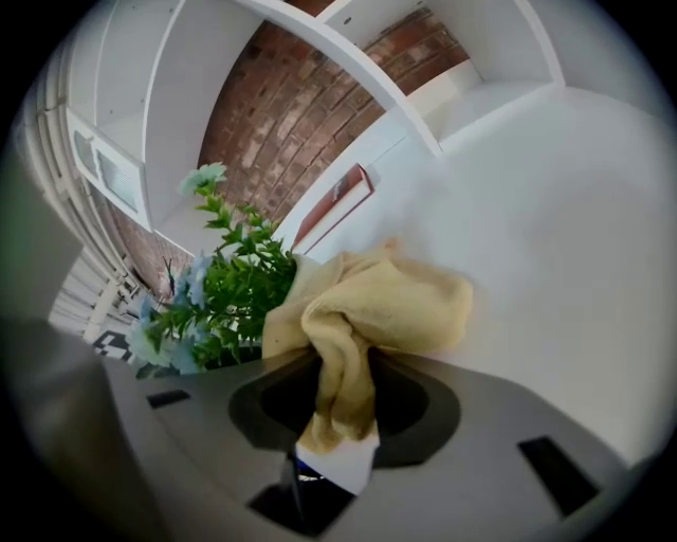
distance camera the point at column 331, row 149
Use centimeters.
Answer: 45.8 cm
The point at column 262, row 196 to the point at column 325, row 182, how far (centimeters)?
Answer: 32.4 cm
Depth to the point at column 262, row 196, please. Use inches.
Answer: 24.1 in
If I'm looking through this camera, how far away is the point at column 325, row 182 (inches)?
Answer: 18.6 in
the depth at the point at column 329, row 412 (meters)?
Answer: 0.082 m
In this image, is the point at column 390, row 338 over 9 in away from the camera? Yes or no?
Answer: No
